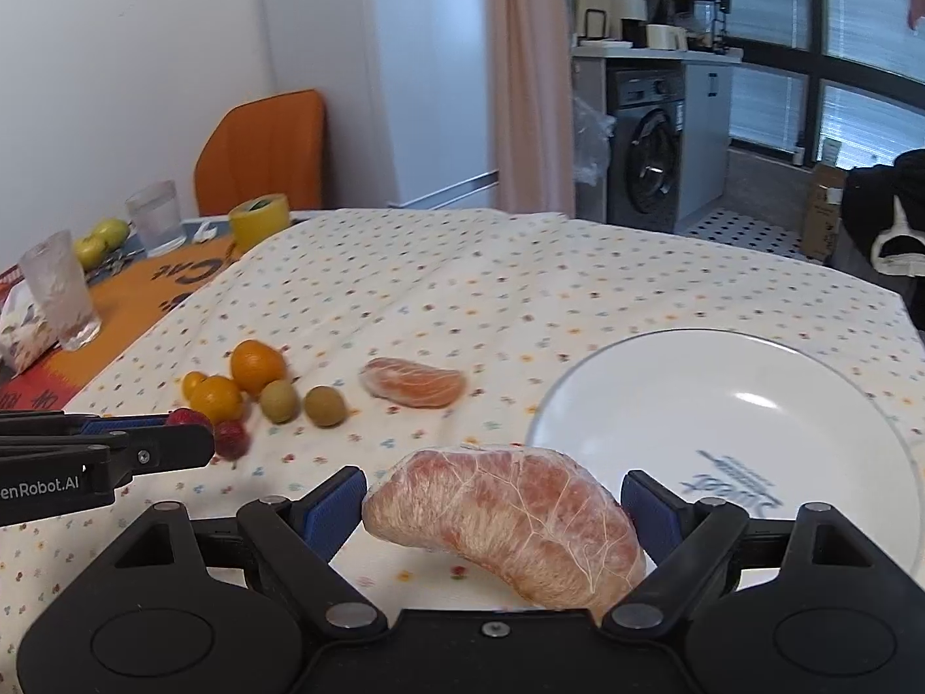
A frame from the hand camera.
**For the log: distance between the peeled pomelo segment @ (407, 382) and the white plate @ (741, 417)? Report lengths in meters. Return JSON.**
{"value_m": 0.20}

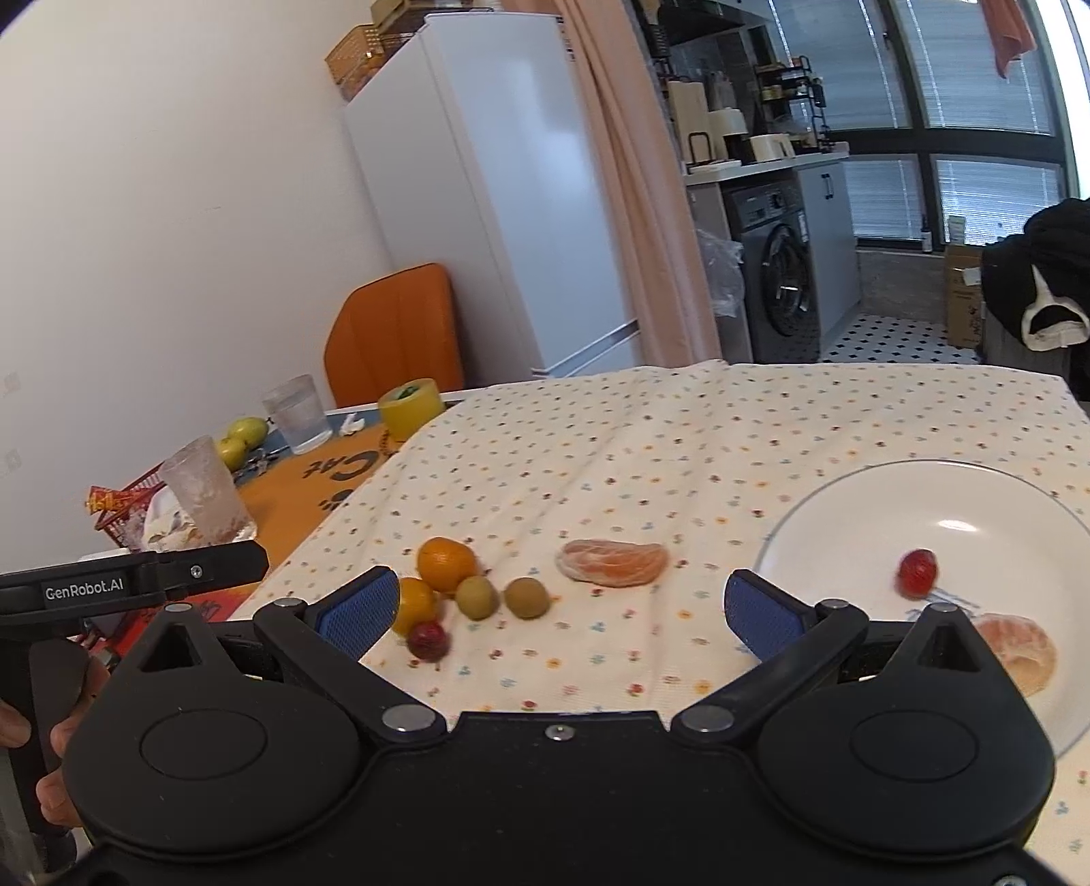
**For the log: distance between the white refrigerator @ (471, 140) and the red grape @ (917, 570)? Report lengths in meters. Return JSON.**
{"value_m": 1.03}

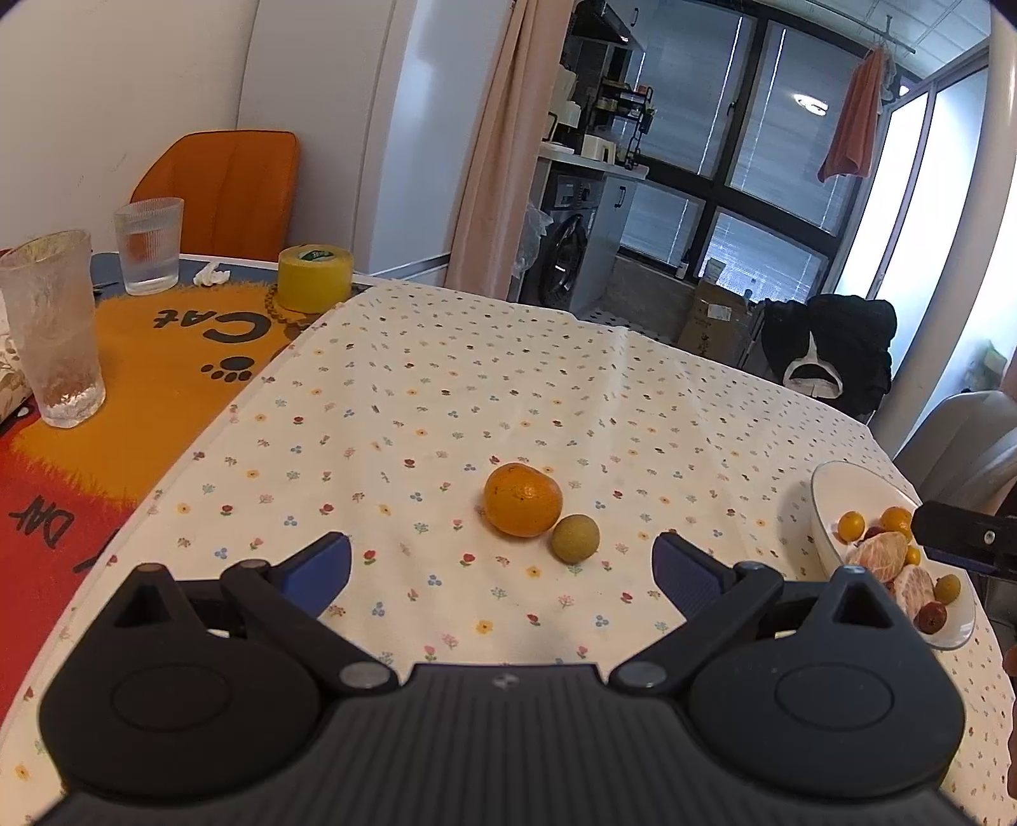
**For the log: distance between the orange @ (520, 497) and the yellow tape roll @ (316, 274)? Report lengths in meters. Return JSON.**
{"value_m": 0.32}

